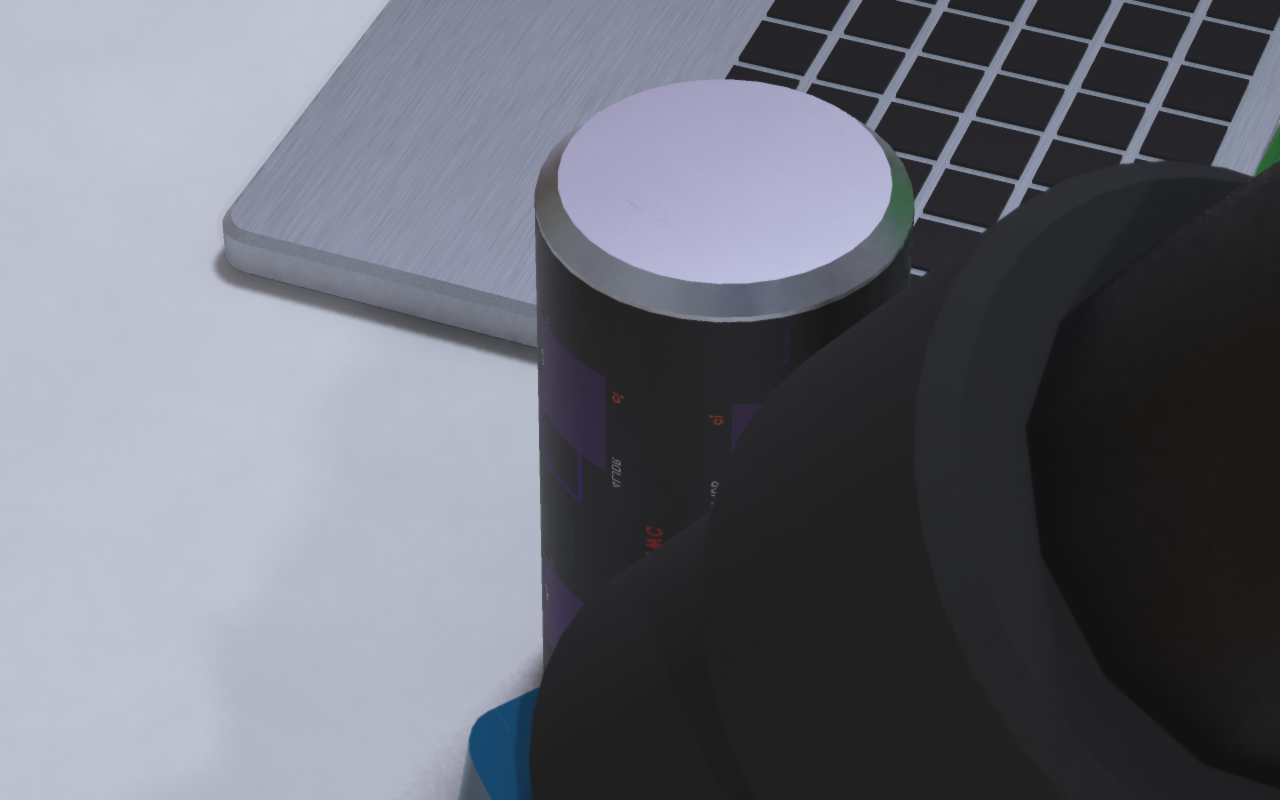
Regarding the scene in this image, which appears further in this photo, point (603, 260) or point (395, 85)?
point (395, 85)

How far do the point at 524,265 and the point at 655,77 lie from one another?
74 millimetres

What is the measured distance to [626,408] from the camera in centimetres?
65.7

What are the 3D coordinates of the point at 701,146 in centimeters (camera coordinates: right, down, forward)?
(1.1, -4.4, 66.7)

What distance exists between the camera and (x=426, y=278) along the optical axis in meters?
0.814

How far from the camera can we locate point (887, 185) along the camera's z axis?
65.8 cm

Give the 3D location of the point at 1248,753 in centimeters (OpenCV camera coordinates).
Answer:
(5.4, 3.1, 33.6)

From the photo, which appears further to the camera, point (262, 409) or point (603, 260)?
point (262, 409)

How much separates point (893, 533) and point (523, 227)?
0.489 meters

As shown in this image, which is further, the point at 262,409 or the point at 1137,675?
the point at 262,409

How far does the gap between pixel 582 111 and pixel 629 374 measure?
0.216 meters

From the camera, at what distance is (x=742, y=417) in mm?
652

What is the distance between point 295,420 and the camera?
0.797 metres

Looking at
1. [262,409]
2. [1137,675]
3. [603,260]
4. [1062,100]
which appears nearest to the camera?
[1137,675]

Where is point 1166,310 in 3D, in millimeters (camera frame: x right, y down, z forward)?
(45, -8, 328)

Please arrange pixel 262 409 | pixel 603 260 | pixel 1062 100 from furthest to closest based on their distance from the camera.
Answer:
pixel 1062 100 > pixel 262 409 > pixel 603 260

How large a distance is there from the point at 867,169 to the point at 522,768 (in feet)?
0.824

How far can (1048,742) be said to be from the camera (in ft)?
1.097

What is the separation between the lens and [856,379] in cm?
35.8

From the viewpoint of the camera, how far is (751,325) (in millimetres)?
639

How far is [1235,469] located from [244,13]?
617mm

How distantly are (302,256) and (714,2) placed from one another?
0.130 m

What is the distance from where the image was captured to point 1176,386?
12.73 inches
